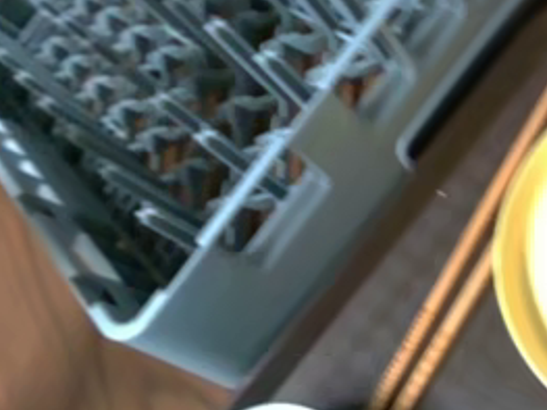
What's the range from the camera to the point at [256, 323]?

It's about 14.6 inches away.

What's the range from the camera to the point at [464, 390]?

It's about 12.8 inches away.

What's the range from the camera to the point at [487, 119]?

It's about 14.9 inches away.

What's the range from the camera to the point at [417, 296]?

It's about 14.1 inches away.

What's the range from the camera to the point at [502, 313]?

It's about 13.0 inches away.

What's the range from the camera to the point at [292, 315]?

It's about 15.2 inches away.

